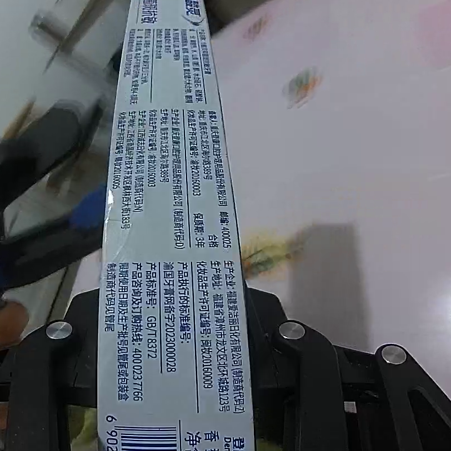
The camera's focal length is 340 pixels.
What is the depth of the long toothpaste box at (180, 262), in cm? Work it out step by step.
Physical span ~ 3.4 cm
Edge pixels: (102, 266), (240, 260)
Span in pixels = sqrt((240 - 102)**2 + (266 - 260)**2) = 138 px
Depth = focal length * physical span / span in pixels = 340 * 3.4 / 138 = 8.4 cm
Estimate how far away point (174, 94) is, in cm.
11.0
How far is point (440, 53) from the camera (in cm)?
21.0
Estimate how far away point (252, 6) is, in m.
1.15
